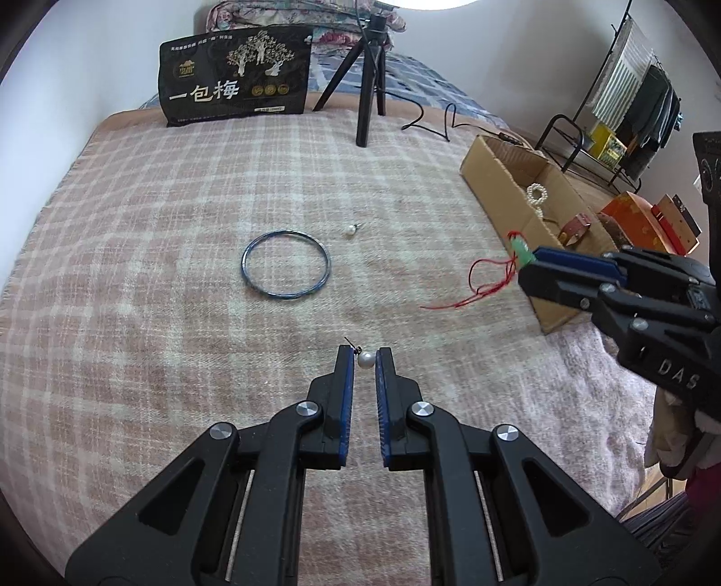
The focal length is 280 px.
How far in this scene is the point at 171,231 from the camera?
201 millimetres

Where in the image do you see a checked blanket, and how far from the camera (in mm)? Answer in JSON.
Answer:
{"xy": [180, 252], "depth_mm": 192}

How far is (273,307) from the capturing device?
0.613 feet

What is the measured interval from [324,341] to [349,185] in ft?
0.564

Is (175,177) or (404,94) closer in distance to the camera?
(175,177)

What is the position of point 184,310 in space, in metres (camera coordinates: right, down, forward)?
(-0.126, 0.018, 0.168)

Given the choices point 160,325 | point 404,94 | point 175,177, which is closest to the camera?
point 160,325

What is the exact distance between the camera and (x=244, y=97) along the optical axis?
31.3cm

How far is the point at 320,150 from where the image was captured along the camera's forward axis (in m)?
0.311

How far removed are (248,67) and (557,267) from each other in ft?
1.422

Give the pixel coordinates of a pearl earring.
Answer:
(365, 359)

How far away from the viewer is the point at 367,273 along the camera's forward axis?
21.9cm

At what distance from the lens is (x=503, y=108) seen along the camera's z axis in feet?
4.864

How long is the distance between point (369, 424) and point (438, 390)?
2.12 inches

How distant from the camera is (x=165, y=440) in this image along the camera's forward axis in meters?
0.119

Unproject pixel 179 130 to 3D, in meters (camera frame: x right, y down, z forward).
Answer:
(-0.270, -0.228, 0.296)

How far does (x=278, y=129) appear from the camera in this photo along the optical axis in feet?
1.074

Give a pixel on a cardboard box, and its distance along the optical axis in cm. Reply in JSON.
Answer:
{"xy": [509, 180], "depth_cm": 24.6}

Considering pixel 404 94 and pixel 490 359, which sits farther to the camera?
pixel 404 94

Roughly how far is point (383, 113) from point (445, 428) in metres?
0.482
